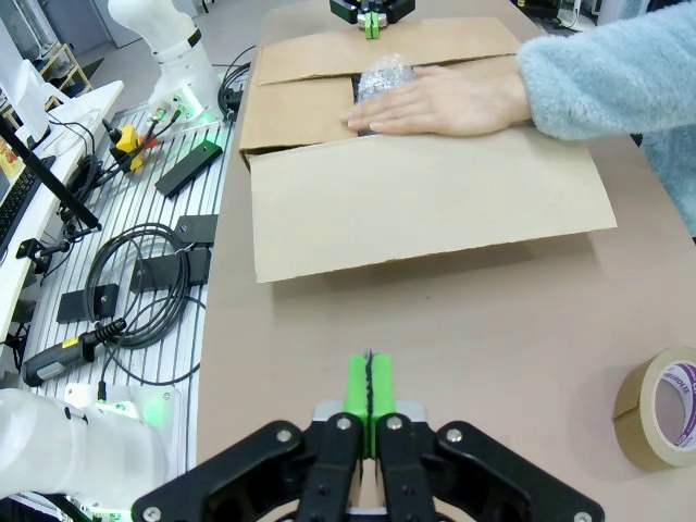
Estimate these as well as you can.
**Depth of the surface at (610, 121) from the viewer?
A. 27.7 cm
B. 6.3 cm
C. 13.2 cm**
A.

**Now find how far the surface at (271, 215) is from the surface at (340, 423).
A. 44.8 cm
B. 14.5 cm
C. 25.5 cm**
C.

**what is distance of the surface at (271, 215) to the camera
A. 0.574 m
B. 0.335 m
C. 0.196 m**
B.

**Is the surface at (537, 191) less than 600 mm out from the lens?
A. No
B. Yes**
B.

